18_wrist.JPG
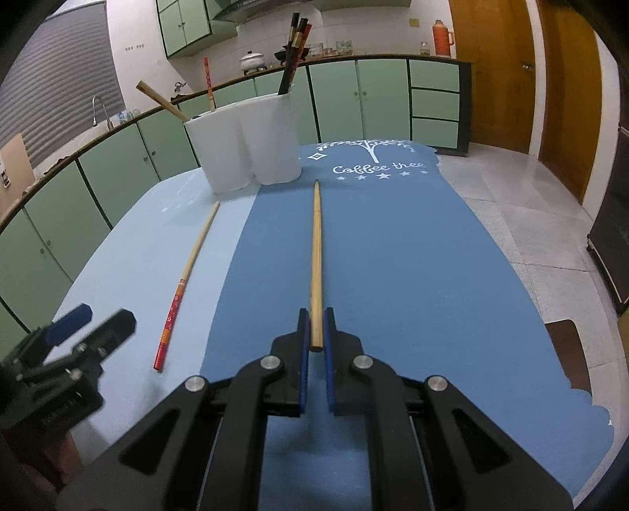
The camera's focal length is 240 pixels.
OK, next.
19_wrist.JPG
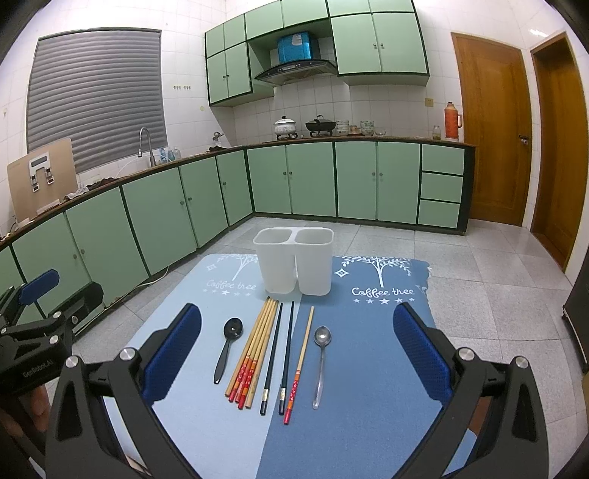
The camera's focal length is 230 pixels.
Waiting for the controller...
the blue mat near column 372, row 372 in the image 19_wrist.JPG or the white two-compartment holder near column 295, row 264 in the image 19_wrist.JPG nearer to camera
the blue mat
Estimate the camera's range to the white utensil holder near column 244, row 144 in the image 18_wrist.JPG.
29.1cm
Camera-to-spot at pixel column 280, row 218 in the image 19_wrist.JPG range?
243.0cm
